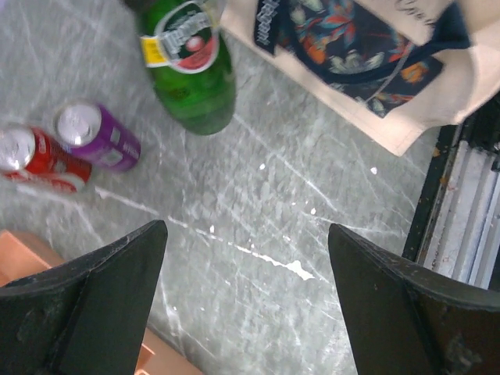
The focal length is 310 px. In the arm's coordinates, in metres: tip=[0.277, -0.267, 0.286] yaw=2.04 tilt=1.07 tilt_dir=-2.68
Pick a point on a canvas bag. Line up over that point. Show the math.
Canvas bag: pixel (391, 87)
Spot straight below the gripper: (250, 242)
Error right in the picture ≈ 0.171 m
Error up in the picture ≈ 0.184 m
Picture right, in the arm's axes = (cos(yaw), sin(yaw)) = (cos(2.04), sin(2.04)) = (-0.452, 0.892)
Picture up, in the arm's axes = (-sin(yaw), cos(yaw)) = (-0.892, -0.452)
Move = error right × picture right + error up × picture up = 0.171 × (-0.452, 0.892) + 0.184 × (-0.892, -0.452) = (-0.241, 0.069) m
Goal = tip + move = (0.277, -0.267) + (-0.241, 0.069) = (0.036, -0.198) m
Distance to move = √((-0.241)² + 0.069²) = 0.251 m
Lined up before the move (within 0.02 m)? 0.251 ≥ 0.02, so no
